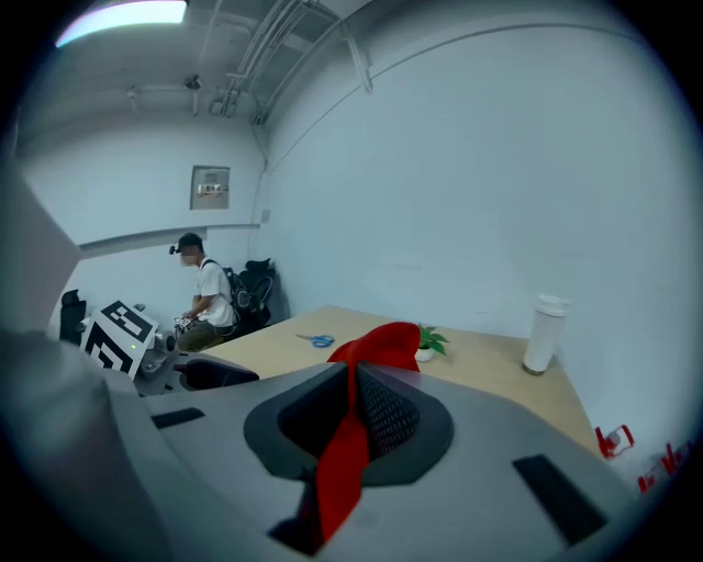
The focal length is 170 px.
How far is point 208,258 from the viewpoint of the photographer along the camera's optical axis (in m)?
1.137

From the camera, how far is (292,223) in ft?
4.752

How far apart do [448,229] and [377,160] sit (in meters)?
0.507

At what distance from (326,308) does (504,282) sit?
31.01 inches

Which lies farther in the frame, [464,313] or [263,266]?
[263,266]

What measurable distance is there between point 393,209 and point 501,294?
1.867 feet

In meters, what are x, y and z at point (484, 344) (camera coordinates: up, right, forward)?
(-0.205, 0.427, 0.436)

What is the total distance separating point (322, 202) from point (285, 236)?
0.703 meters

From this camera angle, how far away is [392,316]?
82.9 cm

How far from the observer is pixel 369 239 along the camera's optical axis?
859mm

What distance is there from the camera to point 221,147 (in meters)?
1.381

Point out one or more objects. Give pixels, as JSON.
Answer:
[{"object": "sleeve", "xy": [379, 344]}]

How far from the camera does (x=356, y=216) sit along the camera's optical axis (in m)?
0.897

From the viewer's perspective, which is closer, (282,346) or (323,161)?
(282,346)

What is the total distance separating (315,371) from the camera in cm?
9.0

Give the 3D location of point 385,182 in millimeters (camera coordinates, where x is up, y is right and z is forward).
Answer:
(476, 156, 730)

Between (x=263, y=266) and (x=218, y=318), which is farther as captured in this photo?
(x=263, y=266)

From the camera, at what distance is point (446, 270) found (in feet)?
1.993
